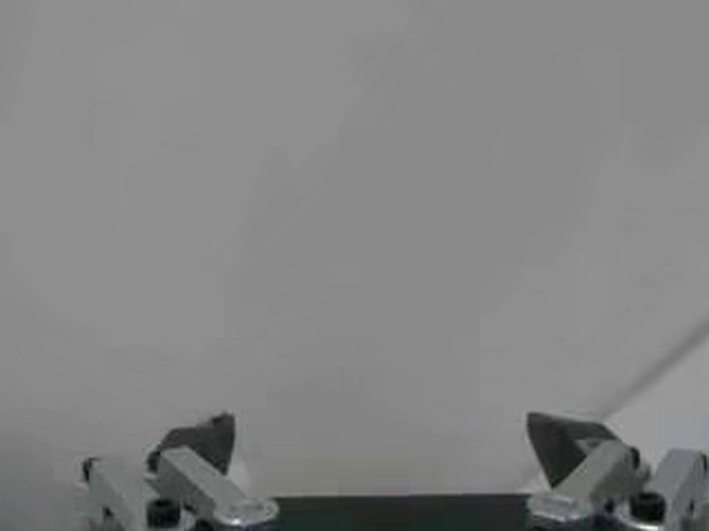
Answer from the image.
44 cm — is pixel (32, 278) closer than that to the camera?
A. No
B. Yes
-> A. No
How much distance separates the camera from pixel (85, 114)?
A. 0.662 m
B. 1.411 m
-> A. 0.662 m
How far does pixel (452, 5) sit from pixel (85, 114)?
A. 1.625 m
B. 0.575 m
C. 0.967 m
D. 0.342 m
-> D. 0.342 m
